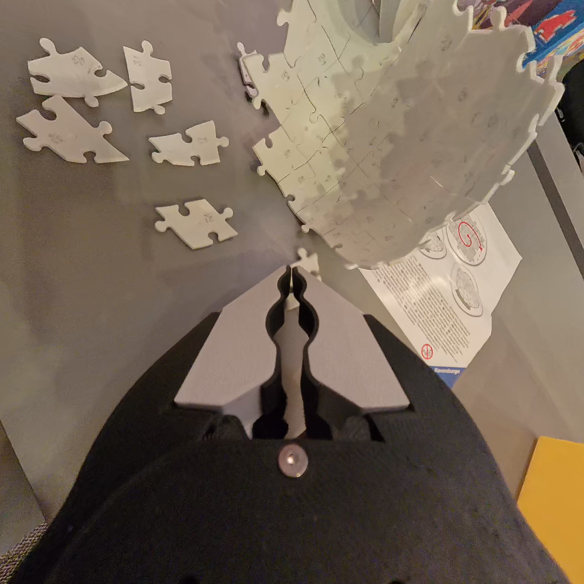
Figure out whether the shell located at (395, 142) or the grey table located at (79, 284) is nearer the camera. the grey table
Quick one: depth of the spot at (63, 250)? 112 millimeters
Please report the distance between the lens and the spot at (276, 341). 145 millimeters
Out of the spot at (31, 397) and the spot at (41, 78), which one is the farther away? the spot at (41, 78)
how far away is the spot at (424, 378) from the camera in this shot 72 millimeters
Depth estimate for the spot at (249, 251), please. 150 millimeters
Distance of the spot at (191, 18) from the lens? 161 millimeters
